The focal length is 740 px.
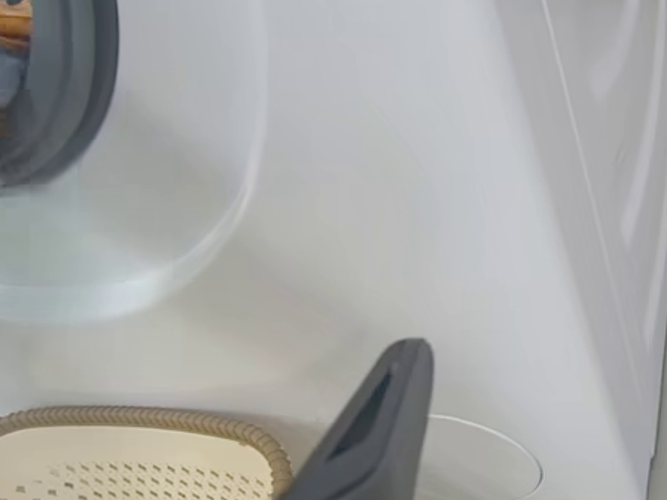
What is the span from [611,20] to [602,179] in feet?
0.31

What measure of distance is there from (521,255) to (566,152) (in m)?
0.04

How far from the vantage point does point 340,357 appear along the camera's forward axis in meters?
0.38

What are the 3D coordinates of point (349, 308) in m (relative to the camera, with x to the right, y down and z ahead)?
(0.008, 0.027, 0.348)

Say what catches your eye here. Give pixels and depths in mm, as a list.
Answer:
- washing machine (436, 81): 239 mm

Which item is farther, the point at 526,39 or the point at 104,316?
the point at 104,316

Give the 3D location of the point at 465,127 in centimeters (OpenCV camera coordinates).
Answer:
(4.4, -4.2, 24.7)

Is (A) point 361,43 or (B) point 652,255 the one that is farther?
(B) point 652,255

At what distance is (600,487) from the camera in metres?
0.40

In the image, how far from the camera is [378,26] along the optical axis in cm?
23.3

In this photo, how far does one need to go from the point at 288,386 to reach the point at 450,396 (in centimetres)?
9.4

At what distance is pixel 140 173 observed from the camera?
0.36 metres

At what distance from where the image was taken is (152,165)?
355 millimetres

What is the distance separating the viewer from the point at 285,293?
35.8cm

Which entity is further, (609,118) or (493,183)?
(609,118)

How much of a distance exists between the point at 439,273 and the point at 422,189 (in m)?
0.05

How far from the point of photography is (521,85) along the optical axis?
23.2cm

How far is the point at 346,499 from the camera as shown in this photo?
7.6 cm
